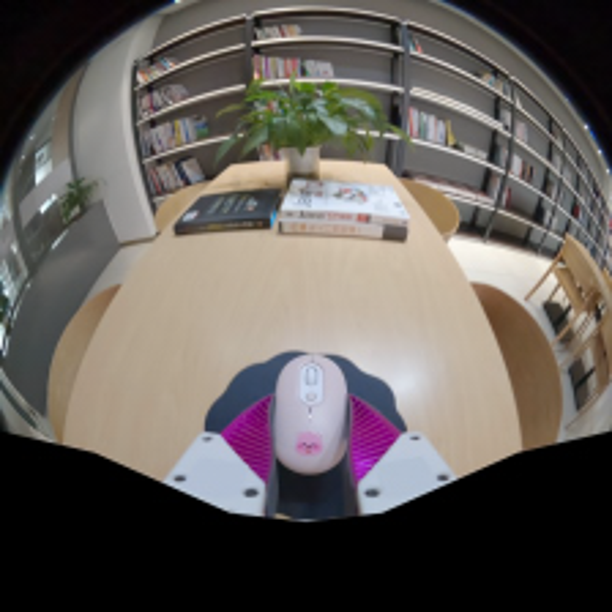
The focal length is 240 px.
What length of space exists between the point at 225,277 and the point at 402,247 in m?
0.351

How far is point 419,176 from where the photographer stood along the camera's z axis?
1723mm

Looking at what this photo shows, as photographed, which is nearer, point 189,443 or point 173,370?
point 189,443

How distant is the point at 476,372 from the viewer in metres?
0.263

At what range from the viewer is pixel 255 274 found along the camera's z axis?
15.74 inches

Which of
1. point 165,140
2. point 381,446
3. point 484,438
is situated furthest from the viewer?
point 165,140

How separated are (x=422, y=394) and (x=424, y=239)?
1.209 ft

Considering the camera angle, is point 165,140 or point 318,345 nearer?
point 318,345

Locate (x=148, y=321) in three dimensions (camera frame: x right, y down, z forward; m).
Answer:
(-0.262, 0.026, 0.334)

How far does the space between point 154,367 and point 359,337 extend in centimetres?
29.1

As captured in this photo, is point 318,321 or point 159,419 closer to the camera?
point 159,419

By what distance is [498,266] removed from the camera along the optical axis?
168.5 cm

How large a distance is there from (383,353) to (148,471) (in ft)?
1.115

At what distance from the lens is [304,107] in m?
0.446

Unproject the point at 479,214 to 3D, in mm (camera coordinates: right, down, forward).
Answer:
(1939, -1017, 1999)

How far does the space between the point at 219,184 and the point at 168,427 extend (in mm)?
795

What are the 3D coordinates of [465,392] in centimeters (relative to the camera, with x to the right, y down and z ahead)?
(21.0, 11.4, 24.7)

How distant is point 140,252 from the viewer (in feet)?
6.265

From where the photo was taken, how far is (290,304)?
0.354 m

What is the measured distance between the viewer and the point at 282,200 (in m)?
0.594

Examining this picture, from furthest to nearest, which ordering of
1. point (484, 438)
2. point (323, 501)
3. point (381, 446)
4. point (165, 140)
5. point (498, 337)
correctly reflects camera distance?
point (165, 140)
point (498, 337)
point (484, 438)
point (323, 501)
point (381, 446)

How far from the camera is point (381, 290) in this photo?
14.61 inches

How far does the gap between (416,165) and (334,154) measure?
78.1 cm
